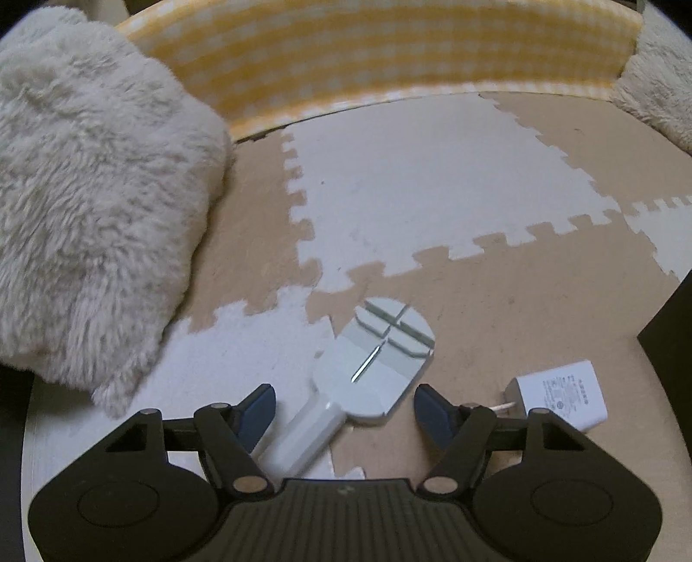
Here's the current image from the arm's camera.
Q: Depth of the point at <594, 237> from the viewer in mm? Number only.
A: 192
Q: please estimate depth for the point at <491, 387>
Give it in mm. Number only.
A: 155
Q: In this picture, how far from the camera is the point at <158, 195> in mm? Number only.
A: 189
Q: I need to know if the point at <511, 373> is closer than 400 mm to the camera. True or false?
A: true
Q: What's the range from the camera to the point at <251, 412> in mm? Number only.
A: 119
